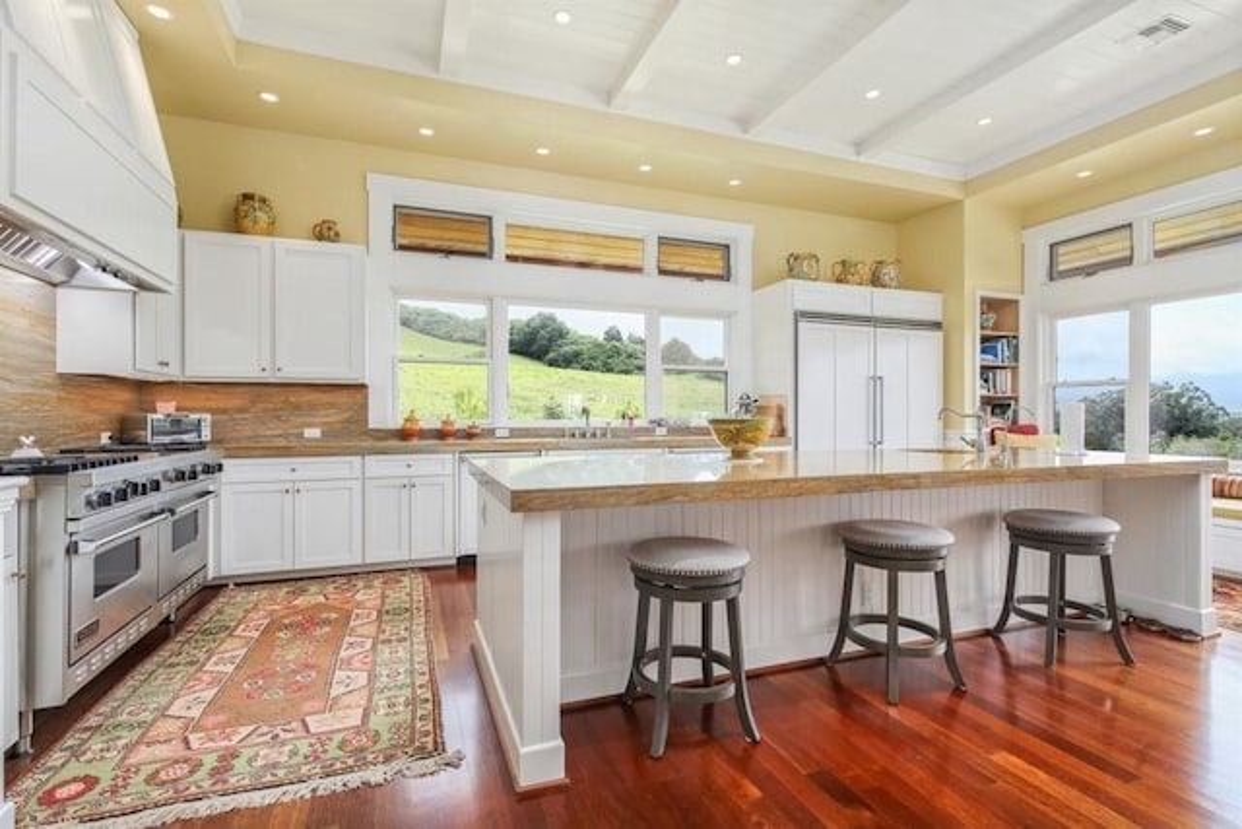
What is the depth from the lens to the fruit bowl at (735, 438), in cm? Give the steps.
Edges: (709, 427), (771, 427)
Actual size parallel to the image plane ~ 29.4 cm
Size in pixels = 771 - 709 = 62 px
Focal length ~ 590 px
Distance from the camera = focal length * actual size / size in pixels = 590 * 29.4 / 62 = 279.8 cm
